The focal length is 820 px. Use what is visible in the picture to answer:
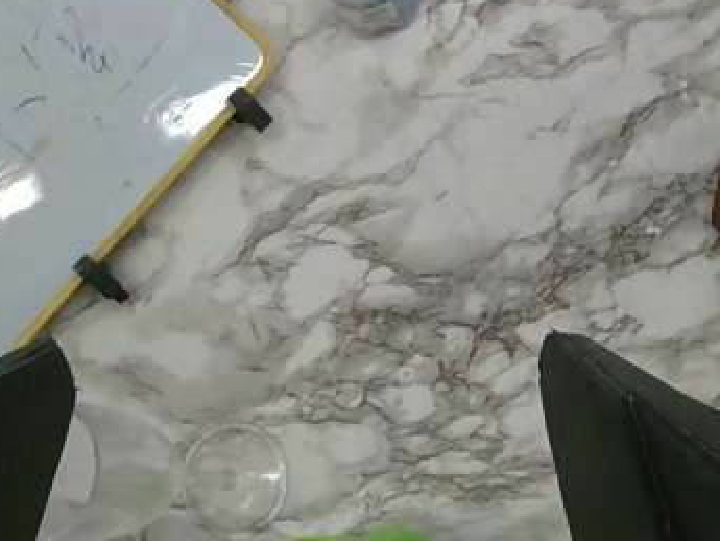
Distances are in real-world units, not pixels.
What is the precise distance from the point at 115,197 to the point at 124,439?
24.4 centimetres

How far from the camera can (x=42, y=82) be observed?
19.95 inches

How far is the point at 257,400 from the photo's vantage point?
19.95 inches

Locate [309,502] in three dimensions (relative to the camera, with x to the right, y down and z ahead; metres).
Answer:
(-0.030, 0.136, 0.484)

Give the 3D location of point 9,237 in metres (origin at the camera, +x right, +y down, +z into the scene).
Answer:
(-0.222, -0.021, 0.512)

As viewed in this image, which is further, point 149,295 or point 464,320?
point 149,295

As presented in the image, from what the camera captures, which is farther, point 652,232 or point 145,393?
point 145,393

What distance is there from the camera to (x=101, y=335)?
541 mm

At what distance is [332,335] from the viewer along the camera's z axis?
0.51 m

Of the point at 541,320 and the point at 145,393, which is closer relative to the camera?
the point at 541,320

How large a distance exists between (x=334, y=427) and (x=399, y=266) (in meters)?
0.10

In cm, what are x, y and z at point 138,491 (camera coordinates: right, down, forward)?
(-8.9, 8.9, 32.8)

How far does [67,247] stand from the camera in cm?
52.0

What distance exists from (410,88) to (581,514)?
1.438 feet

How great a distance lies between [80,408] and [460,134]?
0.31 m

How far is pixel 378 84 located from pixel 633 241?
193 mm

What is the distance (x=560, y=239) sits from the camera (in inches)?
19.35

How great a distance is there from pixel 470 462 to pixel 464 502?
0.073ft

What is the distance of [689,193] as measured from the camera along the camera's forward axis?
0.48 metres

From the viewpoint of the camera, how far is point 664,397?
11.0cm

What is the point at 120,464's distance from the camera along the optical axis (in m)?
0.31
